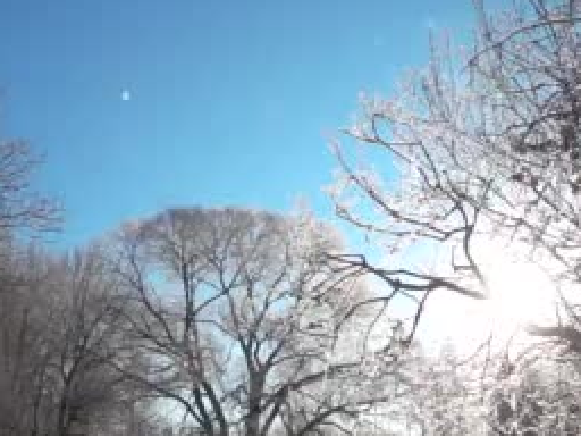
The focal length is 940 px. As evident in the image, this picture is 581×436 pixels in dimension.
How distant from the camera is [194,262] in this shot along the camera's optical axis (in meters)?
33.4

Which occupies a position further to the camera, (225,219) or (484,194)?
(225,219)

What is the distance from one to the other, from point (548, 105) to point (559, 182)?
78cm

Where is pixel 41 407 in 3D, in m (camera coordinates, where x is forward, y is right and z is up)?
(33.53, -8.71, -6.69)

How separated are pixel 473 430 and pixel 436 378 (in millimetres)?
358

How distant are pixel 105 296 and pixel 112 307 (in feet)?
3.19

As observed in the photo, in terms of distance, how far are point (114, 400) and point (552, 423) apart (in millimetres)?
29225

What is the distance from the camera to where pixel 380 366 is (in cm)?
549

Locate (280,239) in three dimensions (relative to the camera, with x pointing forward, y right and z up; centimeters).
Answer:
(2987, -30, -69)

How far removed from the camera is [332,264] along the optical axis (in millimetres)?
5969

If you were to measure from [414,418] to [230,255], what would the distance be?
27489mm

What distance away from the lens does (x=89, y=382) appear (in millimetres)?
33210

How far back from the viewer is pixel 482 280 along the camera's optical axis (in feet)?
17.1

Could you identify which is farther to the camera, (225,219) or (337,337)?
(225,219)

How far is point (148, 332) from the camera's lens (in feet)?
111

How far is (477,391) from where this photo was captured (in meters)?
5.19

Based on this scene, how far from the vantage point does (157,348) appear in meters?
33.7

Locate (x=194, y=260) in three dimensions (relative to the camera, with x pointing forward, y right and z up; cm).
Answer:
(3335, -335, -149)

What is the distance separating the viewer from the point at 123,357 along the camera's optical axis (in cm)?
3365

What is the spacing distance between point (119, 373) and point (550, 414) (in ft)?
96.9
